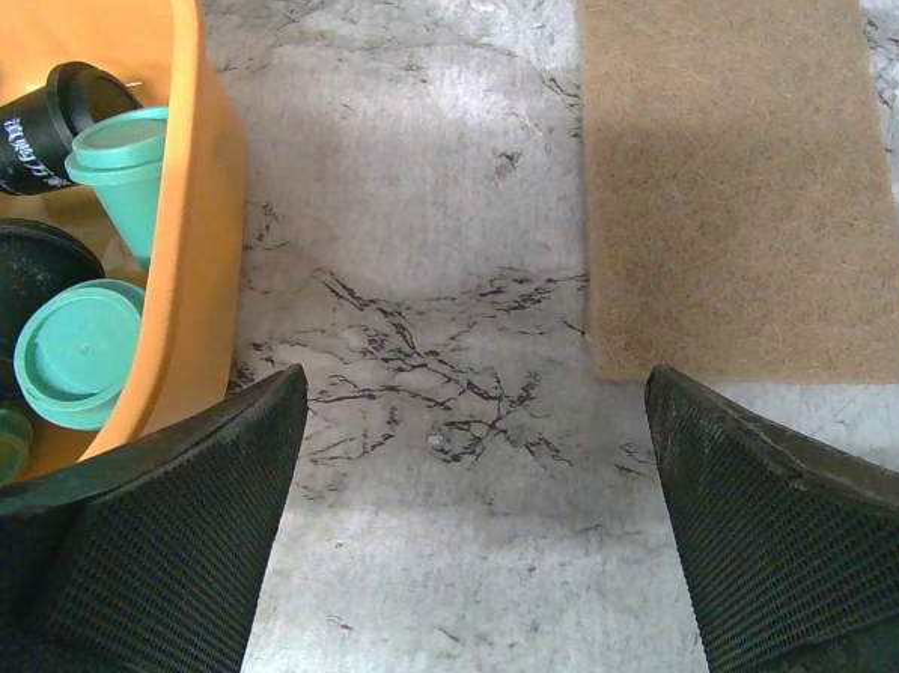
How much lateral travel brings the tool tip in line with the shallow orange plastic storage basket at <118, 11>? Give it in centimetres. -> Left by 10.3 cm
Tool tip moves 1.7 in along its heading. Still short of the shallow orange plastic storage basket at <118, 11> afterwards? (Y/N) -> Y
